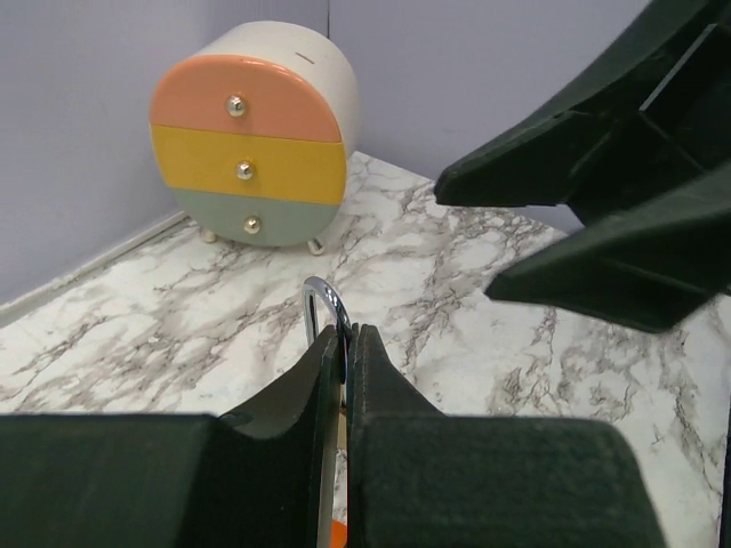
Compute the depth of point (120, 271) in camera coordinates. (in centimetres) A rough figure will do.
57

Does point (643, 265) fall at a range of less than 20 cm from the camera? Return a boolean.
True

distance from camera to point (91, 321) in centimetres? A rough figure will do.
51

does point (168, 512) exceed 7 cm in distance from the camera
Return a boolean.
False

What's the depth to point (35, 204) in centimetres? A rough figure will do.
51

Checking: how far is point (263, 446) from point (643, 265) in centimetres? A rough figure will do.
16

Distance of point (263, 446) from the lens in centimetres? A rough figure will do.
4

